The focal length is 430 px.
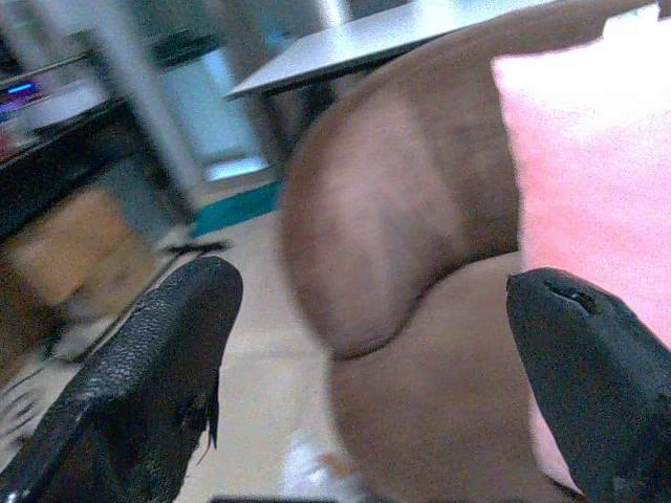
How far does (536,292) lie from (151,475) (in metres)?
0.08

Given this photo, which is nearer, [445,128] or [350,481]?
[350,481]

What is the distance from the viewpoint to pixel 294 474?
0.58 m

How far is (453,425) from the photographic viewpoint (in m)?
0.52

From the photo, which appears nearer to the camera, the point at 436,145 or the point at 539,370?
the point at 539,370

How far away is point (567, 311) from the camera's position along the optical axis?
0.08 m

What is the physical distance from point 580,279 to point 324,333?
0.56 metres

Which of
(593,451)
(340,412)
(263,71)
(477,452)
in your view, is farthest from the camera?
(263,71)

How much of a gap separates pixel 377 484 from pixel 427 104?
57.2cm

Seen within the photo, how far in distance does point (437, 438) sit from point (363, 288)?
220mm

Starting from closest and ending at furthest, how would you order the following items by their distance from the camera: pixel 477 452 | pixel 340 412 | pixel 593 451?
pixel 593 451 → pixel 477 452 → pixel 340 412

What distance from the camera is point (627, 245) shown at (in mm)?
302

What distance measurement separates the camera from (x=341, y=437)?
60.1 cm

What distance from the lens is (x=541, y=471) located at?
45.3 centimetres

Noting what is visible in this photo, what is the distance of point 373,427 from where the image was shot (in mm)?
575

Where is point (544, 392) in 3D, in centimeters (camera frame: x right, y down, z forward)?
(4.2, 2.9, 8.8)

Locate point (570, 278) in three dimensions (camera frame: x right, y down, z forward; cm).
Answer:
(4.7, 0.5, 8.7)

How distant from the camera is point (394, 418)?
56.6 centimetres

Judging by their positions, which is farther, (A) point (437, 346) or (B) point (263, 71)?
(B) point (263, 71)

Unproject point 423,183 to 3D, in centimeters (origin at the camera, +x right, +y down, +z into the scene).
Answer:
(13.6, -11.3, 70.4)

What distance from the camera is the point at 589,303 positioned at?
0.08 metres

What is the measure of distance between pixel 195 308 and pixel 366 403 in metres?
0.57
